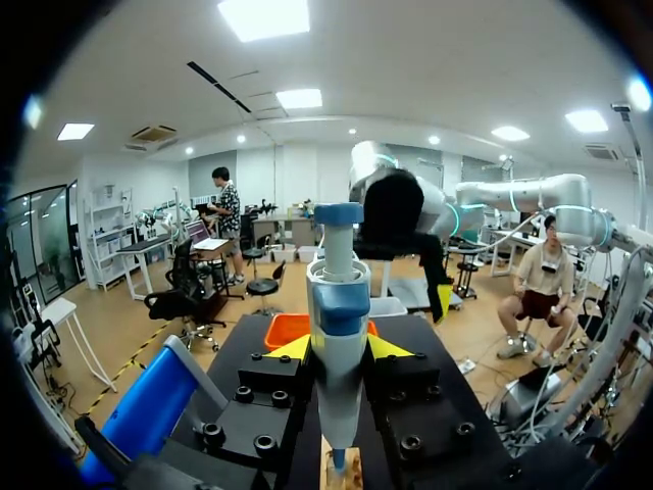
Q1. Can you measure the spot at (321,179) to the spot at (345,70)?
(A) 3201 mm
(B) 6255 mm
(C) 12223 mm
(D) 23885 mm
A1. A

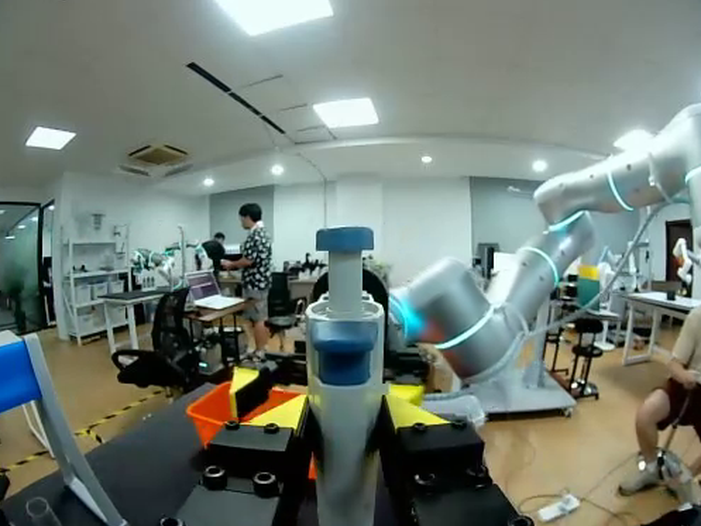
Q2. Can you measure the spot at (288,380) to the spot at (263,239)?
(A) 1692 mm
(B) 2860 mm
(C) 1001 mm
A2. B

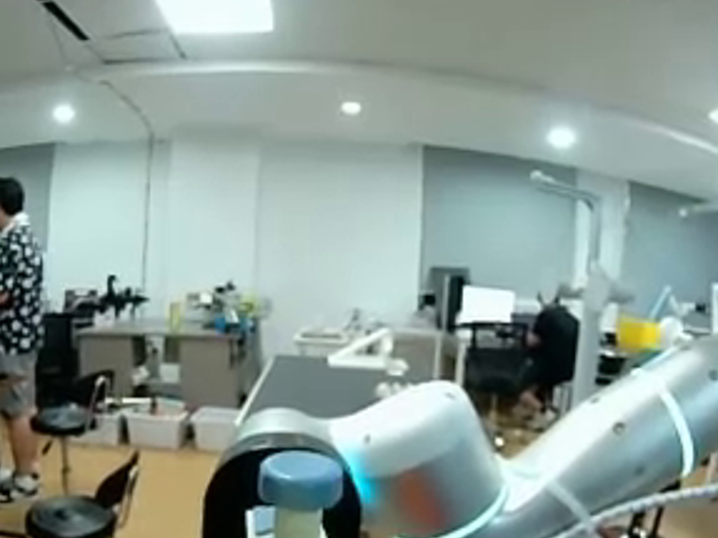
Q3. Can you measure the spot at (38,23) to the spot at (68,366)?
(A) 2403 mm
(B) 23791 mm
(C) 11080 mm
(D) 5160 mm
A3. A

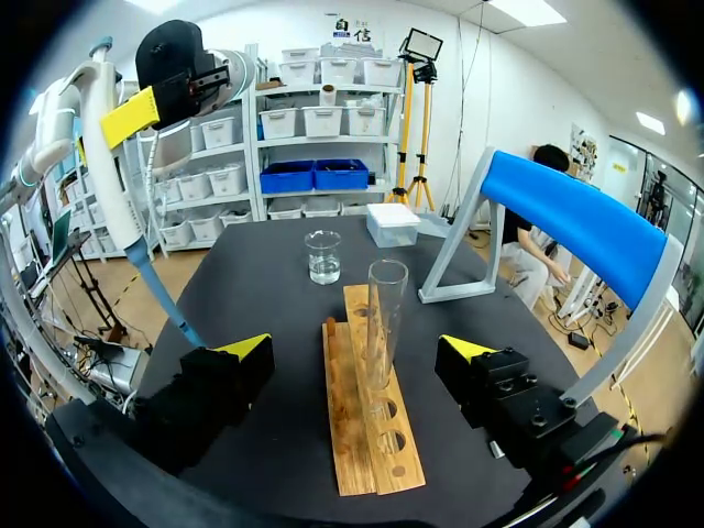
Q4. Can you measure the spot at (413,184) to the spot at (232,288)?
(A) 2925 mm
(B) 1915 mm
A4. B

